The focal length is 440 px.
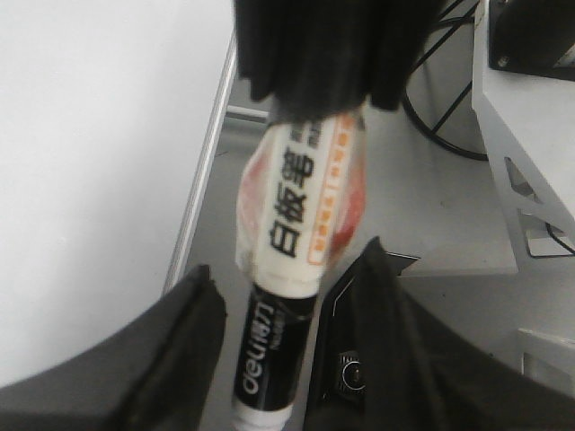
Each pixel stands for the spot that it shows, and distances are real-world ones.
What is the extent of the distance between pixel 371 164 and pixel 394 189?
0.306ft

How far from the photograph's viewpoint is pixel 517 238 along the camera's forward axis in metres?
0.49

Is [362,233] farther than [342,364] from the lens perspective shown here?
Yes

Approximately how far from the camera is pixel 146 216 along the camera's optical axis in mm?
366

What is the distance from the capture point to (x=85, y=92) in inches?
12.66

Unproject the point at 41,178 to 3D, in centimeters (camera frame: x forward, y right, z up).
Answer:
(29.3, -16.2, 1.1)

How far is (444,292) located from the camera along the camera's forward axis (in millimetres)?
670

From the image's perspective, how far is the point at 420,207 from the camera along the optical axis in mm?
1196

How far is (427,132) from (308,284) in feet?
4.16

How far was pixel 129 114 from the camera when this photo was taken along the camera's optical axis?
1.164 feet

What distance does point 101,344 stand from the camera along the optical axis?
0.08 metres

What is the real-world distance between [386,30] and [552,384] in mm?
470

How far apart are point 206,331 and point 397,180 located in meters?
1.16

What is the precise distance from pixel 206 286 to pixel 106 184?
0.842 feet

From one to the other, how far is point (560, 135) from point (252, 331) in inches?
14.76

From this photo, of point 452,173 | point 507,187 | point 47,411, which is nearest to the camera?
point 47,411

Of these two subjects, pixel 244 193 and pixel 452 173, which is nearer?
pixel 244 193

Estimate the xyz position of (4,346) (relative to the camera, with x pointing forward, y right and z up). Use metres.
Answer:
(0.269, -0.172, -0.091)

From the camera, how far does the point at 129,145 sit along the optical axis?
1.161ft

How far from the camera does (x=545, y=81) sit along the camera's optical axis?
0.39 m

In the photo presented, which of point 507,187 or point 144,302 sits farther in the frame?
point 507,187

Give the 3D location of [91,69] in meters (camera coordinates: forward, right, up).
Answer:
(0.326, -0.145, 0.093)

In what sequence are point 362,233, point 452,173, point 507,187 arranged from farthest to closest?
point 452,173 → point 362,233 → point 507,187
